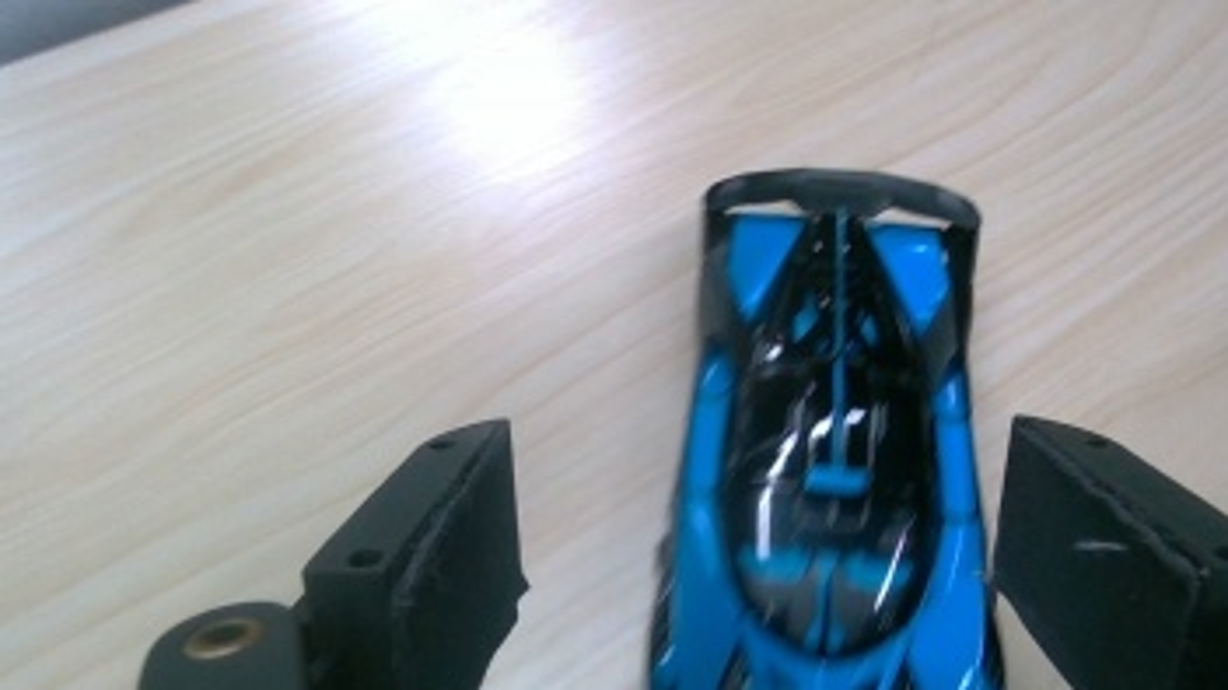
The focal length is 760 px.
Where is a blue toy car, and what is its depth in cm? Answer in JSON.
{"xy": [827, 677], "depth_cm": 14.0}
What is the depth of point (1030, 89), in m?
0.26
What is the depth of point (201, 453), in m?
0.19
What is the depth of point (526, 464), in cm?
18.9
